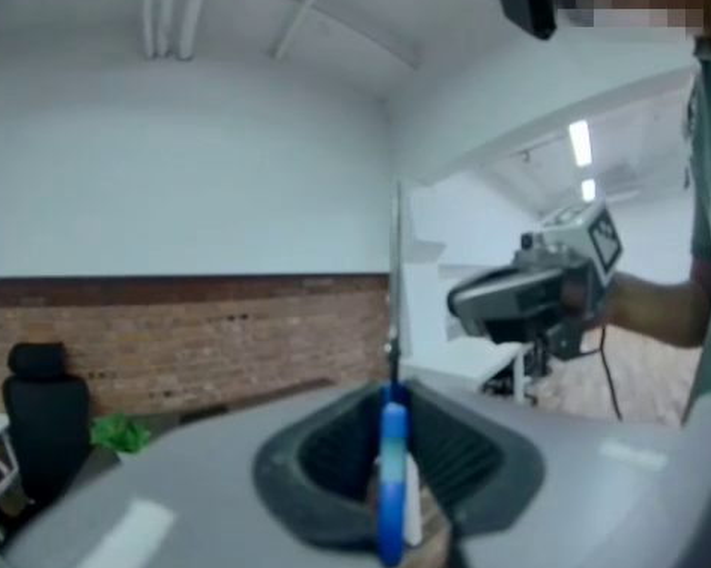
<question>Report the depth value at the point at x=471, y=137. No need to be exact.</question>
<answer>approx. 1.1 m</answer>
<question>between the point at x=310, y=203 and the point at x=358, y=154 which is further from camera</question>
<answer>the point at x=358, y=154</answer>
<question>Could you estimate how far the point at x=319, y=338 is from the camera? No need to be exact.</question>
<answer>approx. 1.4 m</answer>
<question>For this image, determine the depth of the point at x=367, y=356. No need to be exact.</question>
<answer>approx. 1.6 m</answer>
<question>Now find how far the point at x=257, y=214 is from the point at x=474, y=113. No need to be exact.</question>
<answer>approx. 1.4 m</answer>
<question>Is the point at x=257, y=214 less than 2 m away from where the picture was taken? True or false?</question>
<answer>true</answer>
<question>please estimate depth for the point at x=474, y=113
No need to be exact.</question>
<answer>approx. 1.1 m</answer>
